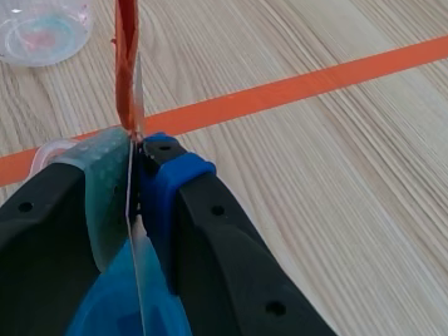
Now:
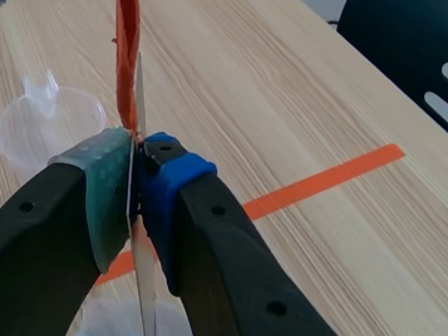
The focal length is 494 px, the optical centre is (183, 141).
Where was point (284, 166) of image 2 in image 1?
[341, 39]
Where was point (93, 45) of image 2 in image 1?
out of view
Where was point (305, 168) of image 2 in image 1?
[370, 44]
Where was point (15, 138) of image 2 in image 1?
out of view
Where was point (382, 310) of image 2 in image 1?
out of view
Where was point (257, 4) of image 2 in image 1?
out of view
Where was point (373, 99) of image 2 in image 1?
out of view
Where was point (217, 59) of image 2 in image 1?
out of view
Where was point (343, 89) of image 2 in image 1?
out of view
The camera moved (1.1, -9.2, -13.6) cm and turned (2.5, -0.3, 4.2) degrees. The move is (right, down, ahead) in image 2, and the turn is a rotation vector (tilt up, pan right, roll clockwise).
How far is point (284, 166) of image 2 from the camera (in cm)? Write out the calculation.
In image 1: (341, 39)
Lens distortion: small
Without the rotation = (341, 39) rotated by (-2.5, 0.3, -4.2) degrees = (335, 50)
Disparity in y = 50 - 166 = -116 px
Pixels from centre = 50 - 141 = -91 px
Depth = (focal length × move down - pixels from centre × move ahead) / disparity = (494 × (-9.2) - (-91) × (-13.6)) / (-116) = (-4544.8 - 1237.6) / (-116) = -5782.4 / (-116) = 49.8 cm
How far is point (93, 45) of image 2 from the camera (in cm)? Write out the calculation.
In image 1: out of view, so can't triangulate
Estimated depth ≈ 62.2 cm
